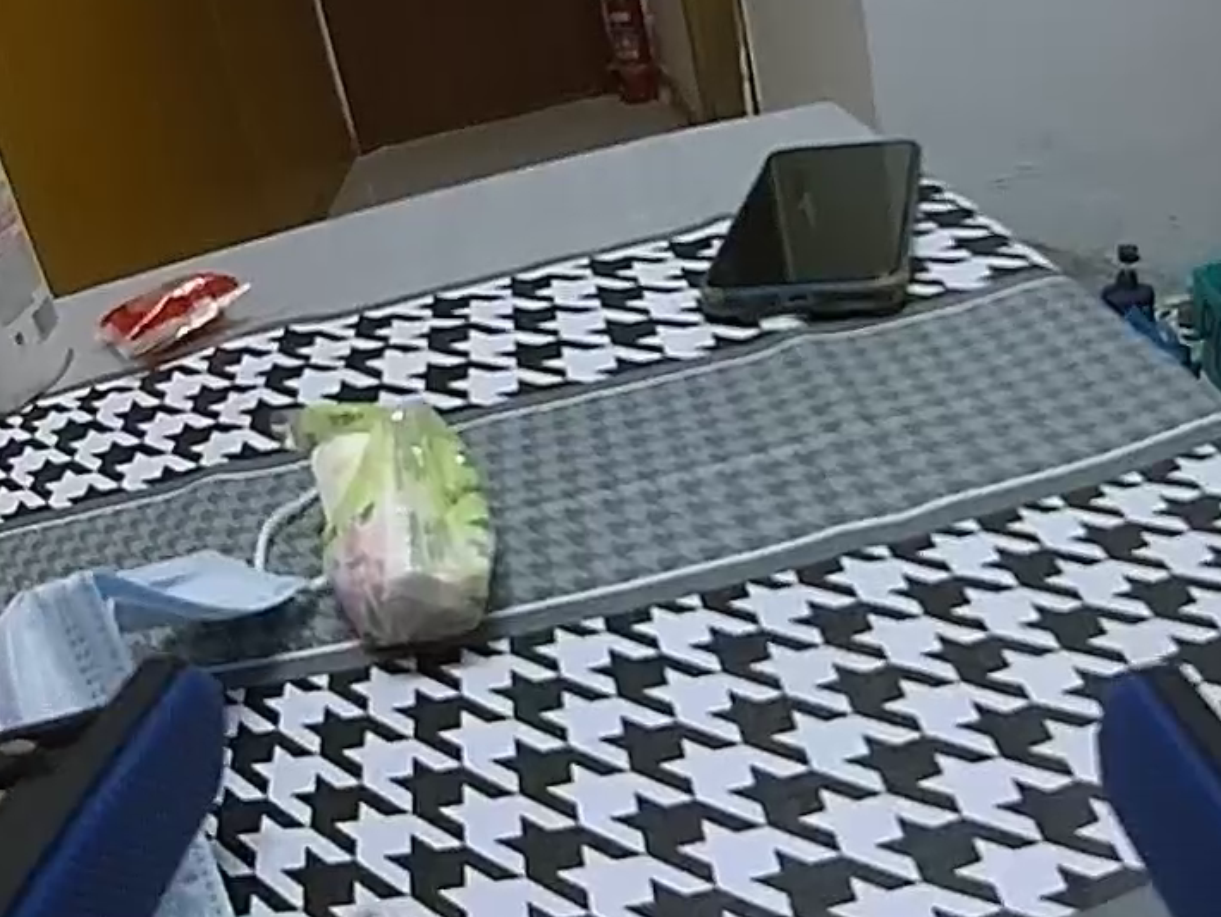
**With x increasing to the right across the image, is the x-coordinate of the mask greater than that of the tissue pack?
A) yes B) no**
B)

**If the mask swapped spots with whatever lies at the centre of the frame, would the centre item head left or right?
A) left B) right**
A)

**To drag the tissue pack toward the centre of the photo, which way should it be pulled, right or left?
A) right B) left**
A)

